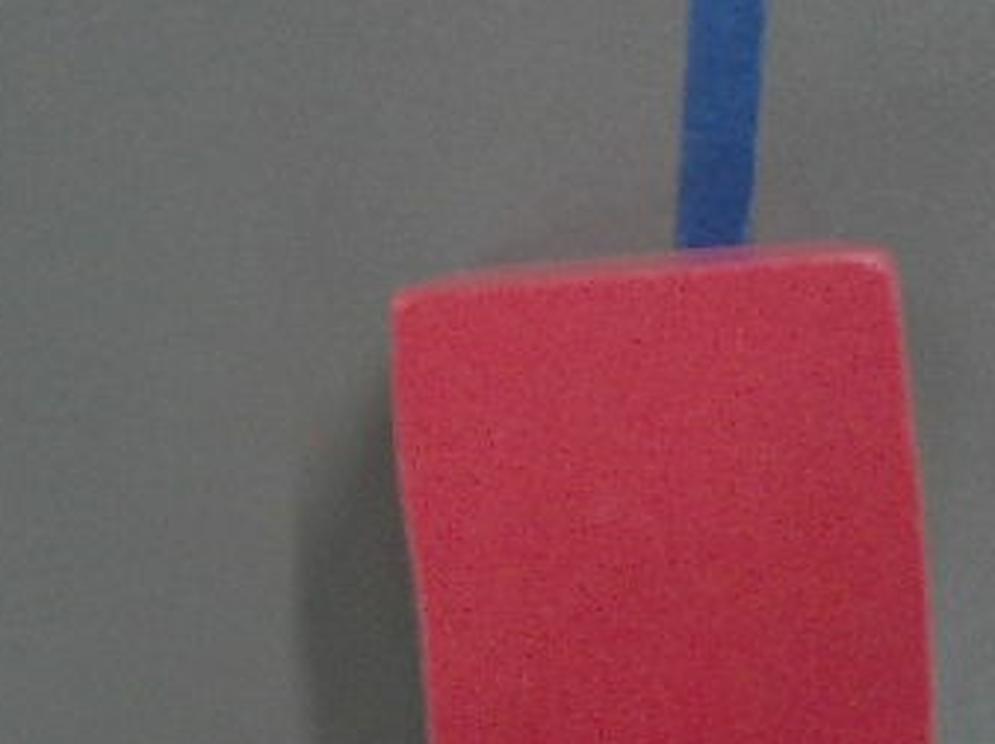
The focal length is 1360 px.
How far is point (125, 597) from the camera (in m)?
0.19
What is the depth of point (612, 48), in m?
0.18
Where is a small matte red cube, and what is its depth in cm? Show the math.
Pixel: (659, 494)
Edge pixels: (411, 540), (917, 498)
Span in the image = √((917 − 411)² + (540 − 498)²) = 508 px
Real span ≈ 5.0 cm
Depth = focal length × real span / span in the image = 1360 × 5.0 / 508 = 13.4 cm
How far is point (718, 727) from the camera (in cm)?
13.5
